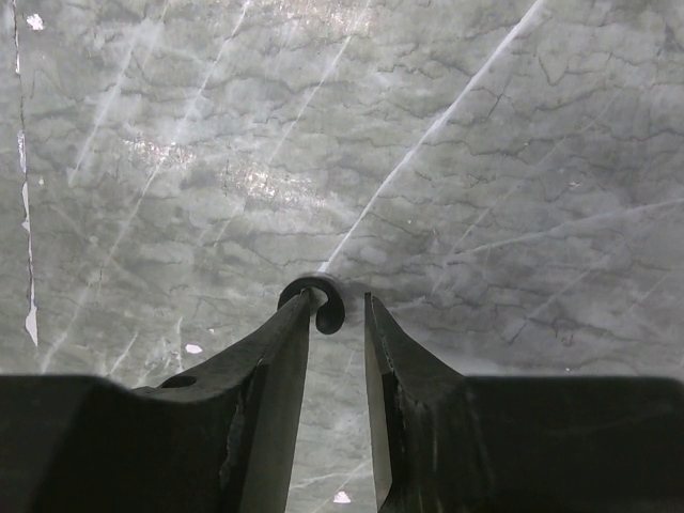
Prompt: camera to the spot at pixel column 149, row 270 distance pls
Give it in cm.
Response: It's roughly 18 cm from the lens.

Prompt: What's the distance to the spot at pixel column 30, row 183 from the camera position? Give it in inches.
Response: Roughly 7 in from the viewpoint.

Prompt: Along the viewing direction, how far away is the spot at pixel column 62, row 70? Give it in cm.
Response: Estimated at 16 cm.

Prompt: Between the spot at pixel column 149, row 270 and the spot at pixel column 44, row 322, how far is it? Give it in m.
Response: approx 0.07 m

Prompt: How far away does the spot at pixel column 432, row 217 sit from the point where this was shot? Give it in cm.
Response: Its depth is about 15 cm.

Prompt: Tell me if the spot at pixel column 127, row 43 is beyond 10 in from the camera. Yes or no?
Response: no

